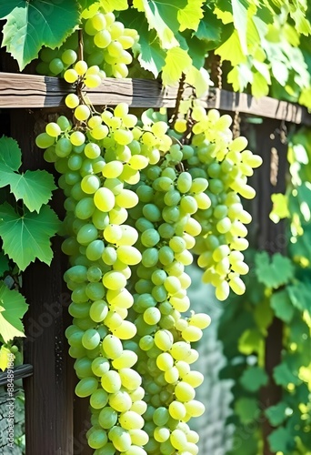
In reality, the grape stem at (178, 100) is 0.5 centimeters wide.
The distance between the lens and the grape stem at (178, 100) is 110.2 centimeters.
